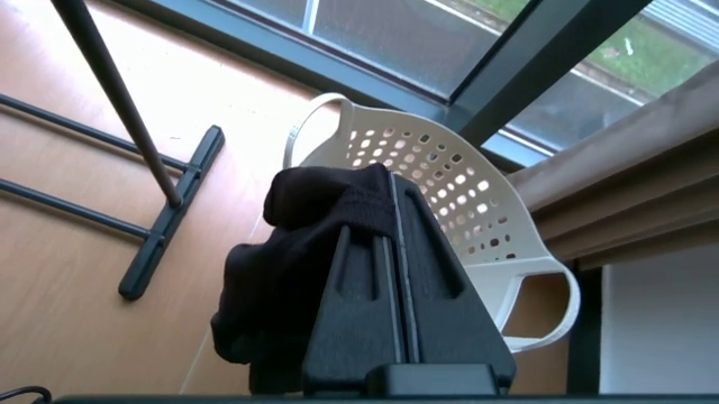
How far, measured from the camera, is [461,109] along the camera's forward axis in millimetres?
842

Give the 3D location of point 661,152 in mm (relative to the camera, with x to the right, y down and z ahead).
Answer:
(450, -75, 529)

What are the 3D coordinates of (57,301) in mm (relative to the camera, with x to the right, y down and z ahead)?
(-536, 177, 647)

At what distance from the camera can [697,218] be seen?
1.977ft

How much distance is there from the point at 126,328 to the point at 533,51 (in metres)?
0.885

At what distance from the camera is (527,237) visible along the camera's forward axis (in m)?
0.595

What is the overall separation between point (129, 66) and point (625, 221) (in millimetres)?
1098

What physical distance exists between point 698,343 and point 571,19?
639 millimetres

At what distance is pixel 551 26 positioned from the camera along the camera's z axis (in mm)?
599

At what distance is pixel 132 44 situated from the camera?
2.784 ft

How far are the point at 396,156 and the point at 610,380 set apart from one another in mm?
697

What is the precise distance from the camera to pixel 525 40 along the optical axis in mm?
661

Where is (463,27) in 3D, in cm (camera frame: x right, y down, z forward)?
(22.4, -36.6, 75.4)

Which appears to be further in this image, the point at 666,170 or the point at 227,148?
the point at 227,148

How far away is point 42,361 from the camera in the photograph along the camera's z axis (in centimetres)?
60.8

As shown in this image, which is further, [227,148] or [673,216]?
[227,148]

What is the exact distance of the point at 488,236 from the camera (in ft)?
2.209

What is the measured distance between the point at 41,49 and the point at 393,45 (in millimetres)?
781

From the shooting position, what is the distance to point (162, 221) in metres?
0.724

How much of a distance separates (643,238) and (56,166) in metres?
1.180

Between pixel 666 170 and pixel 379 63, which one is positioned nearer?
pixel 666 170
